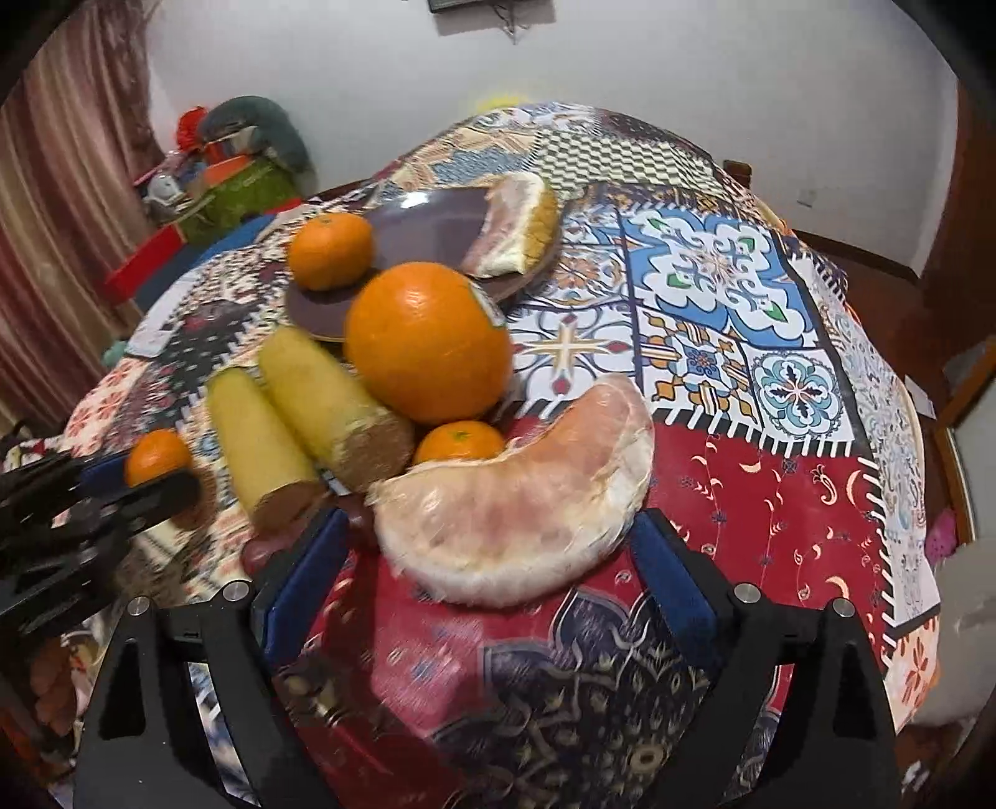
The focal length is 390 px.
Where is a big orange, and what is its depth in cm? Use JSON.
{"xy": [427, 341], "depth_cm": 12.2}
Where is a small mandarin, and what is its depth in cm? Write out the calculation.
Position in the image: (459, 441)
Edges: (419, 444), (504, 437)
Size in the image = √((504 − 419)² + (444 − 437)²) = 85 px
Actual size ≈ 3.0 cm
Distance from the camera = focal length × actual size / size in the image = 390 × 3.0 / 85 = 13.8 cm
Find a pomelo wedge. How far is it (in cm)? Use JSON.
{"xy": [517, 491], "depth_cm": 10.9}
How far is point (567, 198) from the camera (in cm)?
33.9
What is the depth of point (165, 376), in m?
0.215
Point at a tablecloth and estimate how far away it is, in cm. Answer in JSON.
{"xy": [778, 517], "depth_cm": 12.0}
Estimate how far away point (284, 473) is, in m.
0.124
